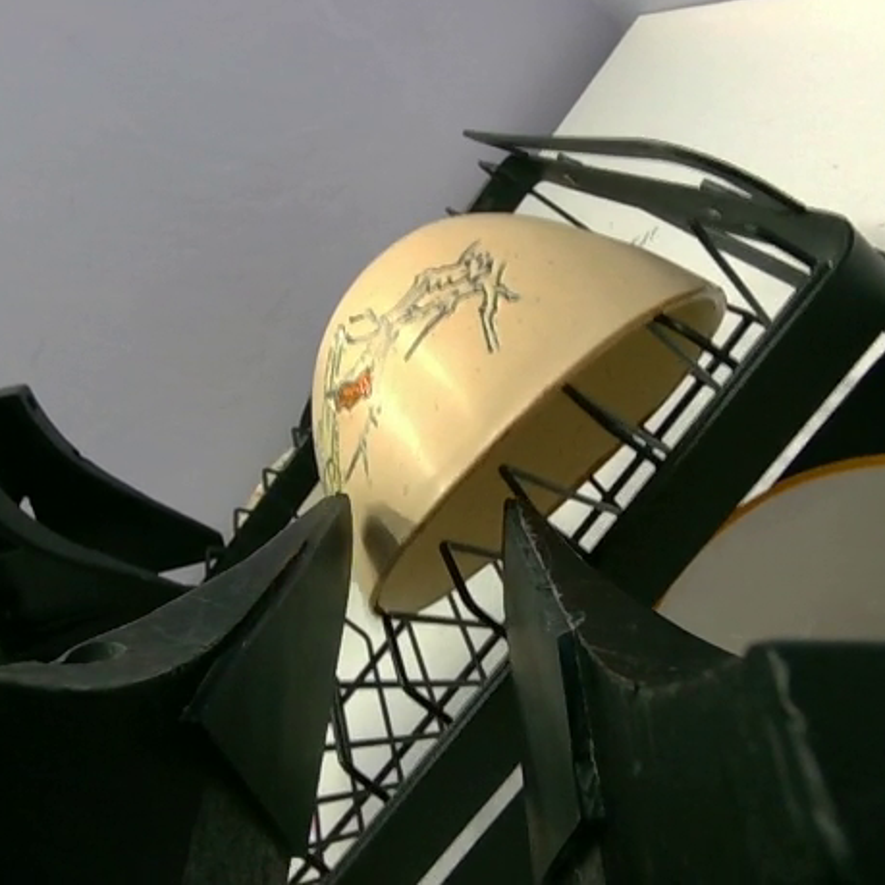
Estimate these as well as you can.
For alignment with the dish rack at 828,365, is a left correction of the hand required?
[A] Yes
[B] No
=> B
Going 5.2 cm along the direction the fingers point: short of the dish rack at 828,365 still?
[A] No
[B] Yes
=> A
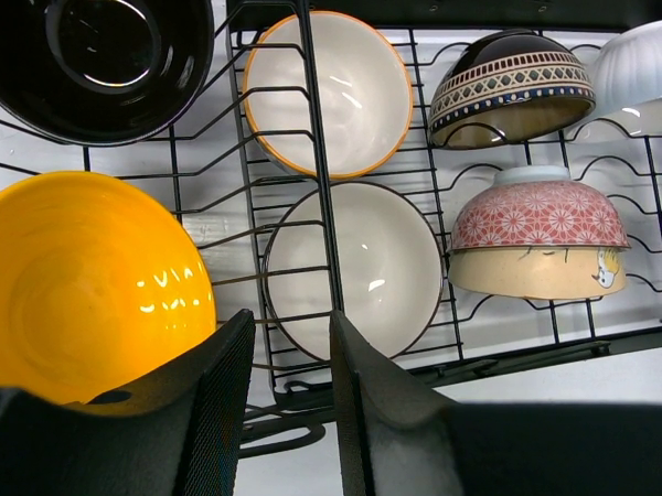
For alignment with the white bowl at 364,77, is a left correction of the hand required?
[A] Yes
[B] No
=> B
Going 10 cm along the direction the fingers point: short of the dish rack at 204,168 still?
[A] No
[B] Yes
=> B
